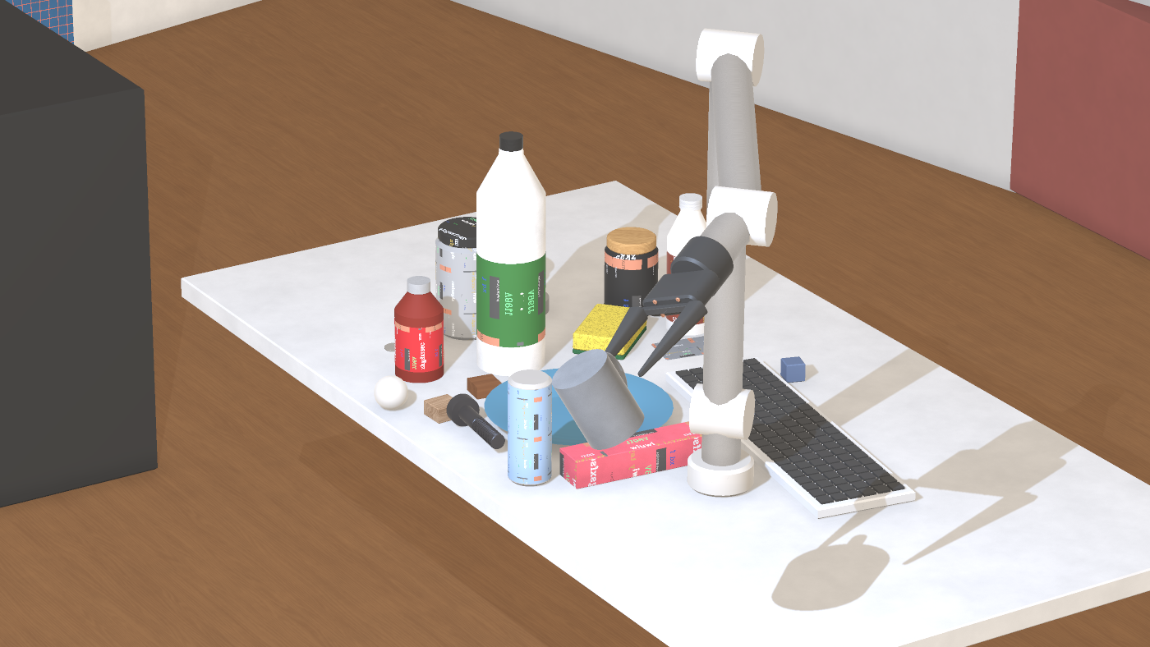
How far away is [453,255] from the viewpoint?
5352mm

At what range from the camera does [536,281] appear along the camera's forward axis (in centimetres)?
526.1

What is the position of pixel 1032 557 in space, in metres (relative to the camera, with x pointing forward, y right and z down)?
(4.831, 0.531, 0.272)

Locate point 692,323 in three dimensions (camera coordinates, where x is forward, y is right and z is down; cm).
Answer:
(444.6, 12.5, 0.0)

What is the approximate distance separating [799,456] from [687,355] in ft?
1.193

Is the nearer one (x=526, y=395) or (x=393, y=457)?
(x=526, y=395)

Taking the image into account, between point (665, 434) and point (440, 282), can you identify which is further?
point (440, 282)

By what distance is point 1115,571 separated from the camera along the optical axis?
4.798 metres

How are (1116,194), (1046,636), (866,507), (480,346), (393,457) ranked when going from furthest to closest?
(1116,194)
(393,457)
(1046,636)
(480,346)
(866,507)

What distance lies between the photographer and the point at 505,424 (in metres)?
5.121

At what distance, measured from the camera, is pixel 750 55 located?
4755mm

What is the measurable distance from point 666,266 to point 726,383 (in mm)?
512

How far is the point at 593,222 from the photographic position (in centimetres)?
578.5

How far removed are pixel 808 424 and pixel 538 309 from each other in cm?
39.5

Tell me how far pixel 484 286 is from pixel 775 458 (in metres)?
0.474

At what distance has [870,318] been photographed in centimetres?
754.4

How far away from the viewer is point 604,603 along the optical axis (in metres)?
6.496
